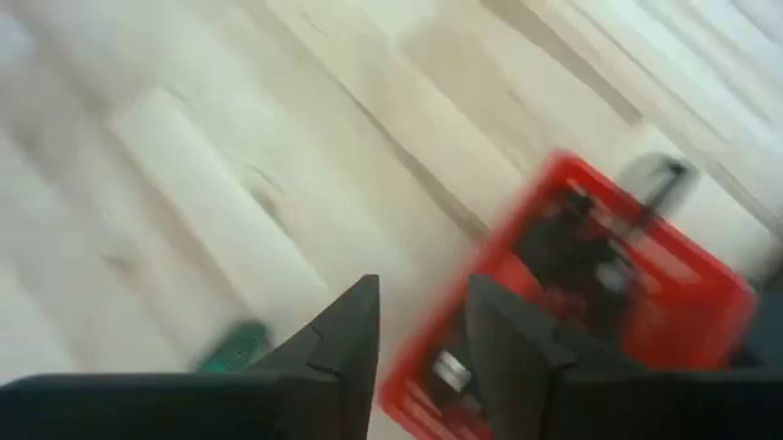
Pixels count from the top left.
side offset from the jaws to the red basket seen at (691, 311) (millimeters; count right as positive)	+146
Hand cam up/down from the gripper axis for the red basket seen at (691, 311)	down
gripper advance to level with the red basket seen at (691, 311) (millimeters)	79
